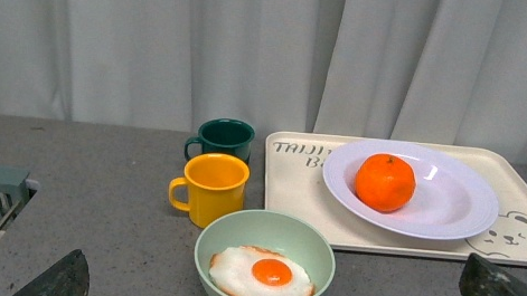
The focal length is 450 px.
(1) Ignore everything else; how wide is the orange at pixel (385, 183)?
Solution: 7.2 centimeters
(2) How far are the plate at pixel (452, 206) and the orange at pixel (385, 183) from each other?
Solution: 12.8 centimeters
